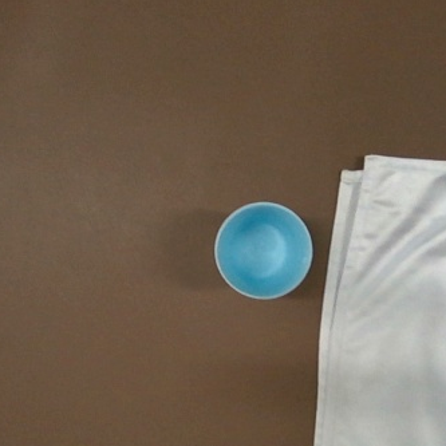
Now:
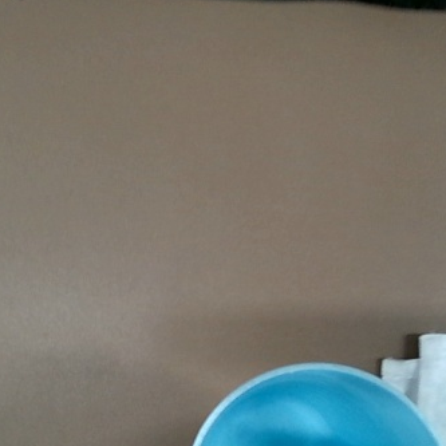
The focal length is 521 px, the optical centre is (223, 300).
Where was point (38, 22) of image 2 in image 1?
out of view
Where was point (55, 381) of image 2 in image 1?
[145, 172]
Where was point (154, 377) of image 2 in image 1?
[204, 172]
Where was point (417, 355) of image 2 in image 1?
[362, 168]
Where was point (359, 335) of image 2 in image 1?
[328, 154]
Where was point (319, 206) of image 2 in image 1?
[310, 73]
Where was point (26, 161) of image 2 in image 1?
[131, 35]
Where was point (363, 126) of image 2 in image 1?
[342, 21]
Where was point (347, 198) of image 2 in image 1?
[328, 68]
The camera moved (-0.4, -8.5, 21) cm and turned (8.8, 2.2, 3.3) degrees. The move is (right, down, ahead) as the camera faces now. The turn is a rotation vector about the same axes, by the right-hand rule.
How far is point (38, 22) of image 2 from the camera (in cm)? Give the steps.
In image 1: out of view, so can't triangulate
Depth ≈ 29.9 cm
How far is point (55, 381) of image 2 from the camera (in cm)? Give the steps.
In image 1: (145, 172)
Lens distortion: small
With the camera's turn undone = (145, 172) rotated by (-8.8, -2.2, -3.3) degrees = (122, 259)
Disparity in y = 259 − 381 = -122 px
Pixels from centre = 259 − 300 = -41 px
Depth = (focal length × move down − pixels from centre × move ahead) ÷ disparity = (521 × (-8.5) − (-41) × 21) ÷ (-122) = (-4428.5 − (-861)) ÷ (-122) = -3567.5 ÷ (-122) = 29.2 cm
